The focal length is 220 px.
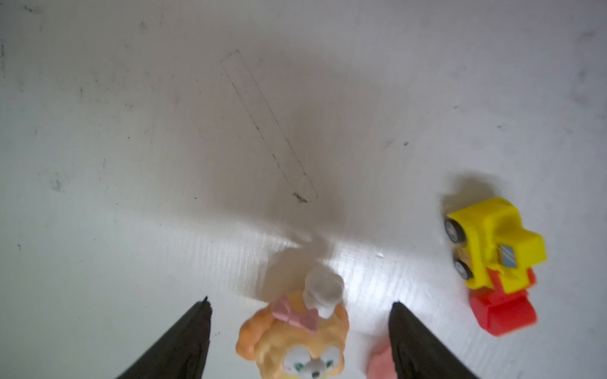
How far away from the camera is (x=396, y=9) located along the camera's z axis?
0.371ft

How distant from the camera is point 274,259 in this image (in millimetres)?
140

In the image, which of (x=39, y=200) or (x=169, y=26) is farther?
(x=39, y=200)

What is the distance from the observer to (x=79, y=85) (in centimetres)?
12.8

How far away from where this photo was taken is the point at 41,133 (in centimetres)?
13.3

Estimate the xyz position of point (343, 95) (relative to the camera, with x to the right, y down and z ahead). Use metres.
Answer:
(0.022, -0.048, 0.121)

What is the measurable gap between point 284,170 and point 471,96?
0.106 meters

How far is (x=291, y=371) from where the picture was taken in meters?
0.107

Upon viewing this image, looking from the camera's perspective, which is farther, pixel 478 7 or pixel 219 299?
pixel 219 299

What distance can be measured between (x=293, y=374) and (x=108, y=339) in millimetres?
145

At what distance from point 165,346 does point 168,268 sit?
0.292 ft

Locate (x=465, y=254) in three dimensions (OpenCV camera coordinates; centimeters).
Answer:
(8.8, 3.3, 12.1)

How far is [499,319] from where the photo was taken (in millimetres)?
122

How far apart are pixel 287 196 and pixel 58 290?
6.90 inches

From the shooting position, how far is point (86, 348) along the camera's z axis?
0.158 meters

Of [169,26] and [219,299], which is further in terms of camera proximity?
[219,299]

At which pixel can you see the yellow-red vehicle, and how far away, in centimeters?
(490, 252), 11.1 centimeters

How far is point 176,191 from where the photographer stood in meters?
0.135
